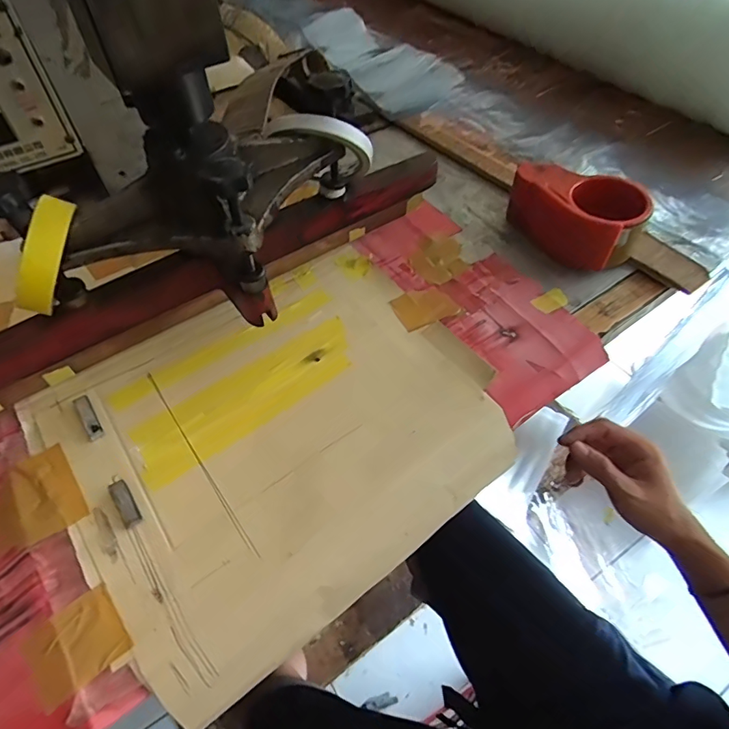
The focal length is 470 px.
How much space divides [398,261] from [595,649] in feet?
1.408

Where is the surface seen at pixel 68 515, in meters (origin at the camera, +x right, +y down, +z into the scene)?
(-0.209, 0.107, 0.333)

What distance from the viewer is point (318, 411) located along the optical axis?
384mm

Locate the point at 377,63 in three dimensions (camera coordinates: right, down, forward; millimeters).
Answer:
(21, -501, 785)

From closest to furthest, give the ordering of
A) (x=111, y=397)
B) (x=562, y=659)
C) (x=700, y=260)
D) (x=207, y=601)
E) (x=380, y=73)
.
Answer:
(x=207, y=601), (x=111, y=397), (x=562, y=659), (x=700, y=260), (x=380, y=73)

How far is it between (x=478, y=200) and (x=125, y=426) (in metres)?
0.450

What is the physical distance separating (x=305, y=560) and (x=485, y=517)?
253 mm

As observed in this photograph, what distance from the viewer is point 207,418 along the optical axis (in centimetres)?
38.6

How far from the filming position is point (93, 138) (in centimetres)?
52.4

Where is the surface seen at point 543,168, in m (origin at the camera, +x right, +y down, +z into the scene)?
(0.188, -0.206, 0.495)

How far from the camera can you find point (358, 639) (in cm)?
104.1

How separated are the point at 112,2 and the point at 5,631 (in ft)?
1.207

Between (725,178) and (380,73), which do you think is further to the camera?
(380,73)

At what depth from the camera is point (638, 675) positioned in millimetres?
443

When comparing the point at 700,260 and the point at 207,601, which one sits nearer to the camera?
the point at 207,601

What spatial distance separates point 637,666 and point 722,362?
3.898 feet

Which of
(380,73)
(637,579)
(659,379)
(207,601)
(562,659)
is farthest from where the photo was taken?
(659,379)

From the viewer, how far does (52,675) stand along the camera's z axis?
27.6 cm

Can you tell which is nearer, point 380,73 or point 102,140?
point 102,140

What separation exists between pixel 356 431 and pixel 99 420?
8.19 inches

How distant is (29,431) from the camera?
37.8cm

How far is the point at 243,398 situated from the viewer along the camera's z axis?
0.397 m

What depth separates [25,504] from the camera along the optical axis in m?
0.338
